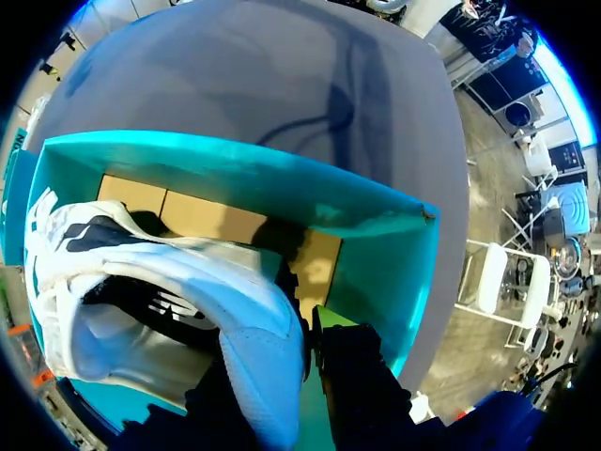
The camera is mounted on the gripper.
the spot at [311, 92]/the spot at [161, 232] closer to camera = spot at [161, 232]
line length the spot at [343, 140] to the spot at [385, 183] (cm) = 7.8
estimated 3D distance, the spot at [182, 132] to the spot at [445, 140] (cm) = 42.6
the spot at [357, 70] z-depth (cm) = 24.7
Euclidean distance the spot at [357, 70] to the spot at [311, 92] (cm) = 11.3
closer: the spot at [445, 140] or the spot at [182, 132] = spot at [182, 132]
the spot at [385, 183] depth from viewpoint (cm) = 23.6
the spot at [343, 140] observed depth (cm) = 23.2
